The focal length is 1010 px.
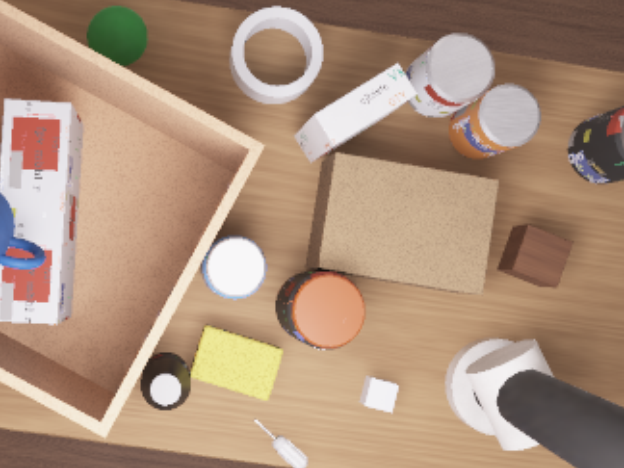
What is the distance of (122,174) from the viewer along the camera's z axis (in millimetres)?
1119

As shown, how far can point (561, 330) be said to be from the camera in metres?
1.187

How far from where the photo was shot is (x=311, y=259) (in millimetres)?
1110

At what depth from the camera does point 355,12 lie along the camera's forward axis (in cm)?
205.1

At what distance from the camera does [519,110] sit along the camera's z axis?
41.81 inches

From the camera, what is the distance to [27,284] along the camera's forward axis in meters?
0.954

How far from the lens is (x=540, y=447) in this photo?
3.864 feet

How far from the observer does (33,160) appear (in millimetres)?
959

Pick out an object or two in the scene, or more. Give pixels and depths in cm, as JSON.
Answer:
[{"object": "box", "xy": [355, 112], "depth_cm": 99.6}, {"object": "sponge", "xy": [235, 363], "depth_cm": 109.6}]

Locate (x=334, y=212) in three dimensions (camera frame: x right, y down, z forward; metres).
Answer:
(0.022, -0.022, 1.053)
